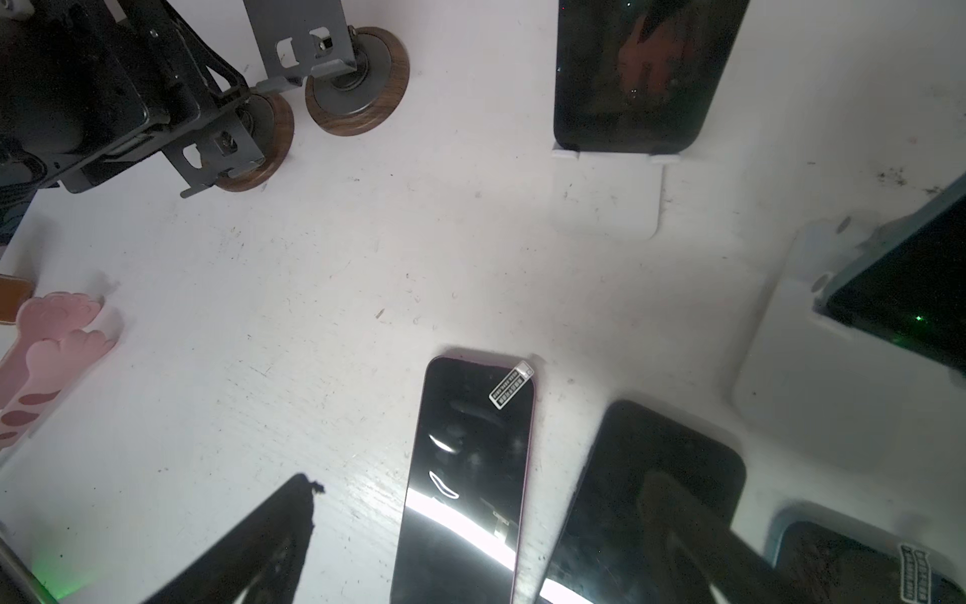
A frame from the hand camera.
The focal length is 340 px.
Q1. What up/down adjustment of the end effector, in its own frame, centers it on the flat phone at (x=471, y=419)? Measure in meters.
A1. Down: 0.066 m.

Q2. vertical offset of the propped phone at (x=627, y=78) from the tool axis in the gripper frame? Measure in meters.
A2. Up: 0.103 m.

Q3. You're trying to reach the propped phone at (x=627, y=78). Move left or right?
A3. Right.

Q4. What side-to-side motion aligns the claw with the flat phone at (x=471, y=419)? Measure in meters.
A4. Left: 0.007 m.

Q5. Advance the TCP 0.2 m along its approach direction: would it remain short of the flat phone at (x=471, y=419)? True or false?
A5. False.

